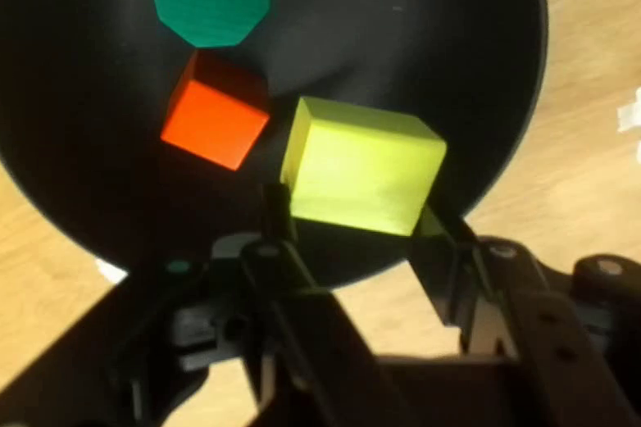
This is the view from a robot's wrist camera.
If the box drawn around the yellow block near (358, 171) is expanded until it covers the red block near (215, 125) too, which vertical edge of the box stays where it was, the right or left one?
right
If the frame were rotated by two half-turns, where would the yellow block near (358, 171) sit relative to the red block near (215, 125), left or right?
right
